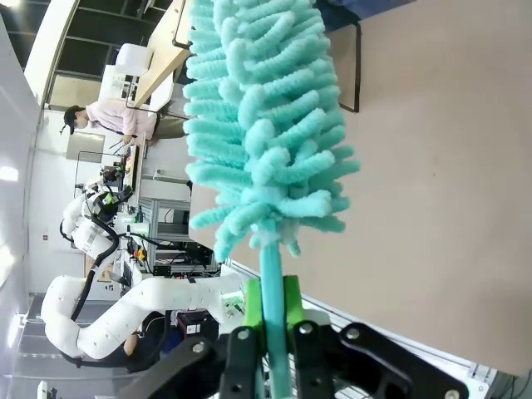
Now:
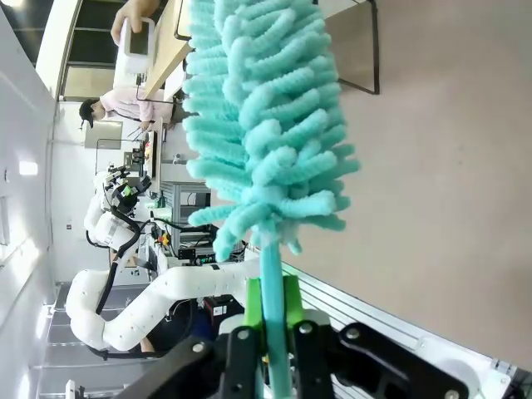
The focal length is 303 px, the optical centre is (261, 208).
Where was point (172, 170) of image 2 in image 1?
[151, 186]
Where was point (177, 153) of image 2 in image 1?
[158, 168]
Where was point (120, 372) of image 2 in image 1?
[90, 387]
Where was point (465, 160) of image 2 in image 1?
[440, 173]
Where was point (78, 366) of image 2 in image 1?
[48, 378]
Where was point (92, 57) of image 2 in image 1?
[80, 68]
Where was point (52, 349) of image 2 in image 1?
[23, 359]
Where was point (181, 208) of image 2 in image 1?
[158, 224]
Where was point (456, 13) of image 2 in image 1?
[436, 36]
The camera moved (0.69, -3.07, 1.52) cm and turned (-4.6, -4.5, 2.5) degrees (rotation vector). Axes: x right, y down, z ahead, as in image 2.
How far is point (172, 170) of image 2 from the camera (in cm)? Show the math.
Same point in image 1: (151, 186)
Lens distortion: small
Without the rotation = (151, 186) rotated by (4.6, 4.5, -2.5) degrees = (175, 166)
Disparity in y = 166 − 170 = -4 px, too small to triangulate
Depth by eye ≈ 333.7 cm
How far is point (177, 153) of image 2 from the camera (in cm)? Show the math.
Same point in image 1: (158, 168)
Lens distortion: small
Without the rotation = (158, 168) rotated by (4.6, 4.5, -2.5) degrees = (181, 148)
Disparity in y = 148 − 153 = -5 px, too small to triangulate
Depth by eye ≈ 333.4 cm
